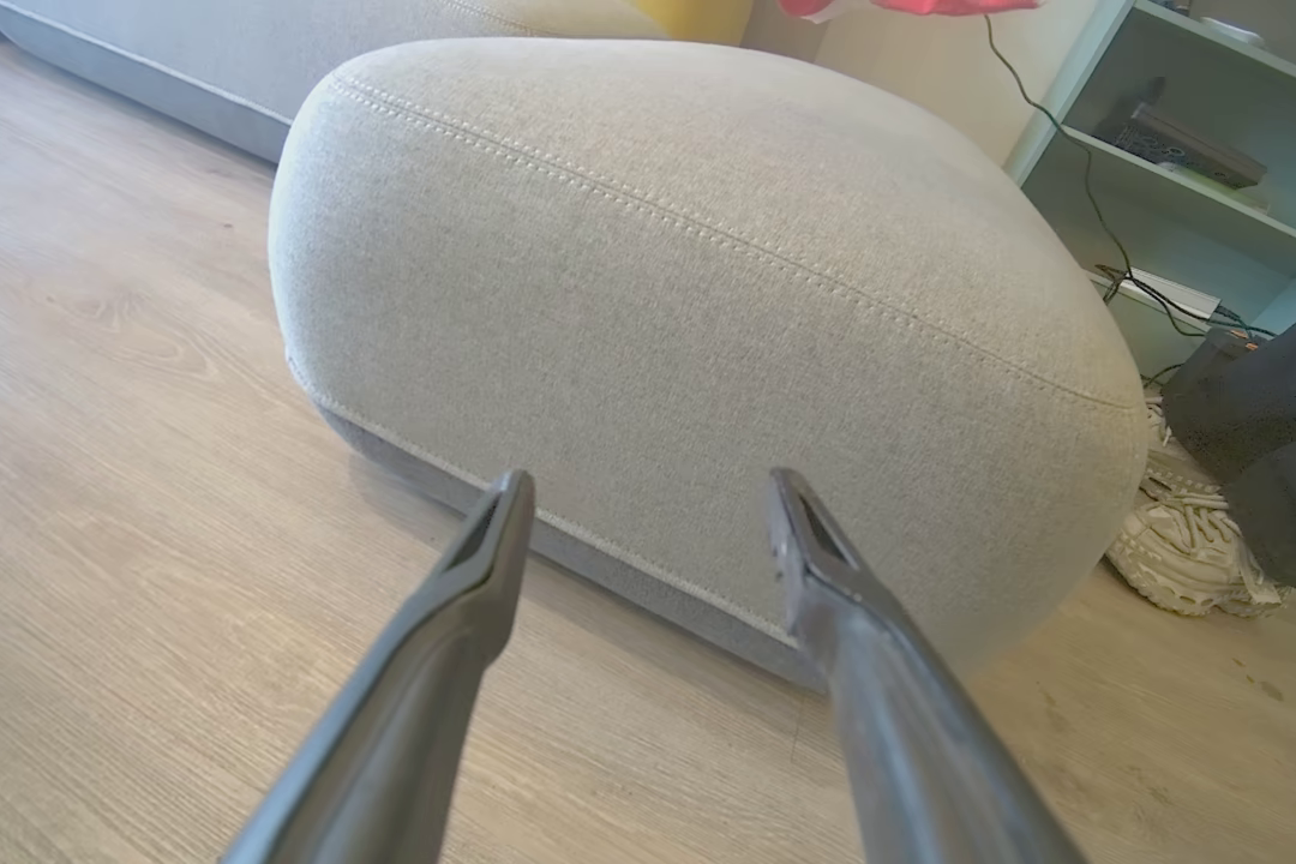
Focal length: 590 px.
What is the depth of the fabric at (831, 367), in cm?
33.5
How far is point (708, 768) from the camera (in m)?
0.433
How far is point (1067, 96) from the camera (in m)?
1.215
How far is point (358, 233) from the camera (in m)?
0.350
